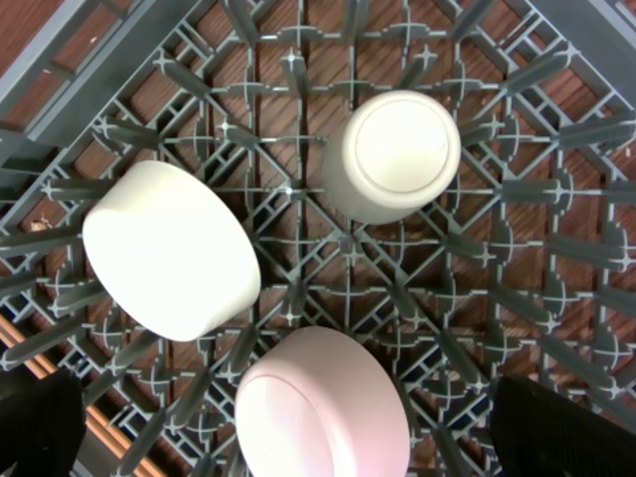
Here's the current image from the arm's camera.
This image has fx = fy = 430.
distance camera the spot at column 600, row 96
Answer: Approximately 328mm.
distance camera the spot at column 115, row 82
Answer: Approximately 310mm.
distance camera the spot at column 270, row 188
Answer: Approximately 334mm.
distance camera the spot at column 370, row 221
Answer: Approximately 281mm.
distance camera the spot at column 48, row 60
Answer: Approximately 241mm.
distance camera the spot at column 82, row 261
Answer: Approximately 344mm.
